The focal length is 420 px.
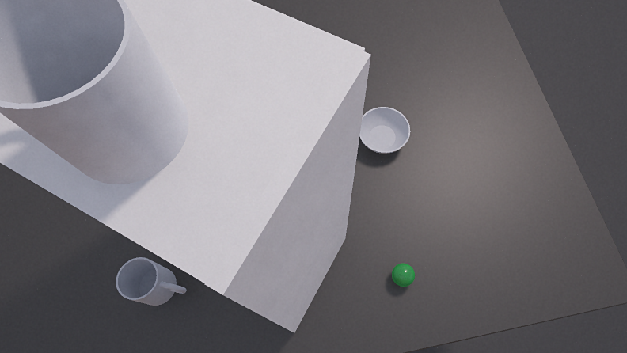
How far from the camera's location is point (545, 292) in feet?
2.550

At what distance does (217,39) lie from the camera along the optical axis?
330 mm

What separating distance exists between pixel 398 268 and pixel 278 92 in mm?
545

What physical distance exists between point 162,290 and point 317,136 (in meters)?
0.579

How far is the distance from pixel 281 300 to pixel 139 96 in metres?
0.298

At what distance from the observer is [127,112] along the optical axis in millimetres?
229

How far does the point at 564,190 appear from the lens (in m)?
0.854

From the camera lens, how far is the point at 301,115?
0.301 meters

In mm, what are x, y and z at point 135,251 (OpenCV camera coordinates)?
(-352, 148, 837)

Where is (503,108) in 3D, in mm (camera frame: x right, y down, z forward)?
(425, -151, 933)

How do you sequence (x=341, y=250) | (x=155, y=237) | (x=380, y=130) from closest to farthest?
(x=155, y=237)
(x=341, y=250)
(x=380, y=130)

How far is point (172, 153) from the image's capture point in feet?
0.936

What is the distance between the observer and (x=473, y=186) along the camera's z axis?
864 millimetres

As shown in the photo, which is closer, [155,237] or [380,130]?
[155,237]

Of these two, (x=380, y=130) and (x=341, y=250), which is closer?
(x=341, y=250)

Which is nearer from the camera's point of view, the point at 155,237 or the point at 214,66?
the point at 155,237

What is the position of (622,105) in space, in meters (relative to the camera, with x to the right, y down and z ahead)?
(1.310, -0.301, 1.762)

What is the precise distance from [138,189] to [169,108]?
60 millimetres

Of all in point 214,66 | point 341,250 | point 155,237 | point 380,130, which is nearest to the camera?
point 155,237

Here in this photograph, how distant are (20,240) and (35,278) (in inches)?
3.60

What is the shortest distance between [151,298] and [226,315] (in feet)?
0.447

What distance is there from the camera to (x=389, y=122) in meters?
0.918

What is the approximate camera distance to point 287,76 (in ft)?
1.030
